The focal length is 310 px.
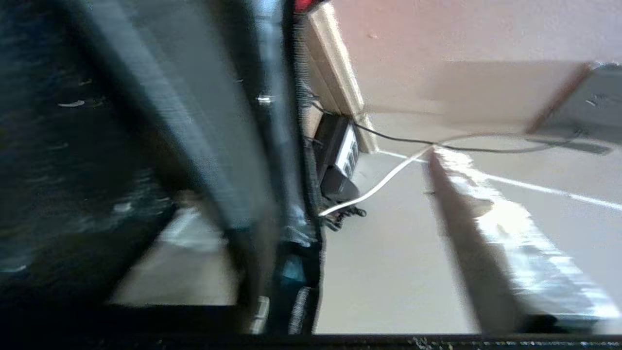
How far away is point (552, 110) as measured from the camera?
0.412m

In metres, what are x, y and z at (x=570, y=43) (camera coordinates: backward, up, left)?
(-0.310, 0.133, -0.260)

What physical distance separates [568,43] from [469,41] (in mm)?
96

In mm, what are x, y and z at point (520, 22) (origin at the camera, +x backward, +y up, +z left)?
(-315, 158, -212)

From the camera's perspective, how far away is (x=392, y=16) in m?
0.387

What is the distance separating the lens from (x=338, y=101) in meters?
0.475

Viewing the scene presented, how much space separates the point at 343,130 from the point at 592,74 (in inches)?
12.10

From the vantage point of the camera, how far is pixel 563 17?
0.289 metres

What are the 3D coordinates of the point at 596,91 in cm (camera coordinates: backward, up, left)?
(-35.0, 9.7, -32.2)

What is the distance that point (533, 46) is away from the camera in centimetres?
33.4

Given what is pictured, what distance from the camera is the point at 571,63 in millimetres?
332

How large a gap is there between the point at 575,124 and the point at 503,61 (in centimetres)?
15.1

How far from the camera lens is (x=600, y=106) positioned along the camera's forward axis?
1.204ft

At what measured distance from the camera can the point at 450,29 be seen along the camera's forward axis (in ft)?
1.202

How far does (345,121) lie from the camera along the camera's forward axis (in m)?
0.509
